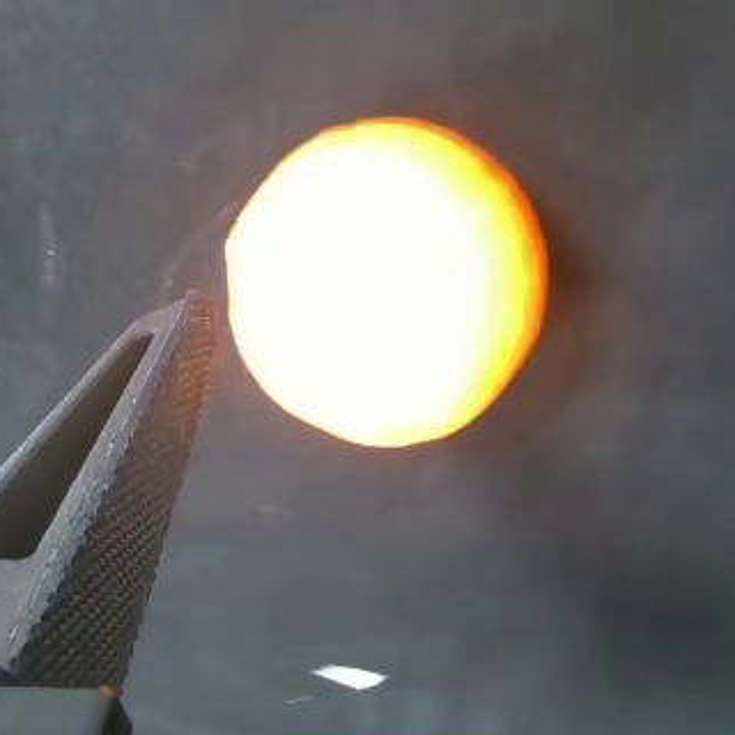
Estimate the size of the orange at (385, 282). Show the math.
Real size ≈ 7.4 cm
Edge pixels: (288, 413), (483, 152)
Apparent size = √((483 - 288)² + (413 - 152)²) = 326 px
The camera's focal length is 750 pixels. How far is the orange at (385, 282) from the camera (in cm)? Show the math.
Distance from the camera = focal length × real size / apparent size = 750 × 7.4 / 326 = 17.0 cm
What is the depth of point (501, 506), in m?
0.217
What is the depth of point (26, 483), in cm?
8.8
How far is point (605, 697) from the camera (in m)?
0.229
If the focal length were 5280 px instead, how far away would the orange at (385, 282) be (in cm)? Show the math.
Distance from the camera = focal length × real size / apparent size = 5280 × 7.4 / 326 = 119.9 cm
